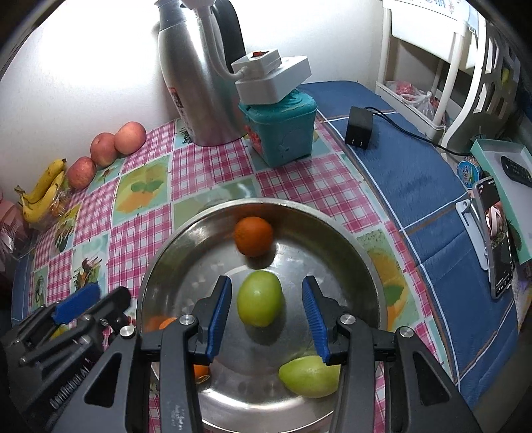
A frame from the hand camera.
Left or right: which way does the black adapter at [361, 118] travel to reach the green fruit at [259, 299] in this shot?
left
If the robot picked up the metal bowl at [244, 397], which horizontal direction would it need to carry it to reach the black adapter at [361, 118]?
right
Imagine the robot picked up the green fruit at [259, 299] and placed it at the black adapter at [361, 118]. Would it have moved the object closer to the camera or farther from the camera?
farther
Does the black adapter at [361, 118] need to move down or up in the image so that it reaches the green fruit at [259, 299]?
down
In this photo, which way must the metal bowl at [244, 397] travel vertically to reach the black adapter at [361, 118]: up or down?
up
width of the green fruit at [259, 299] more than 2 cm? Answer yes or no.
yes
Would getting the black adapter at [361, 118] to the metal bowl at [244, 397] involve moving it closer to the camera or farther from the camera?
closer
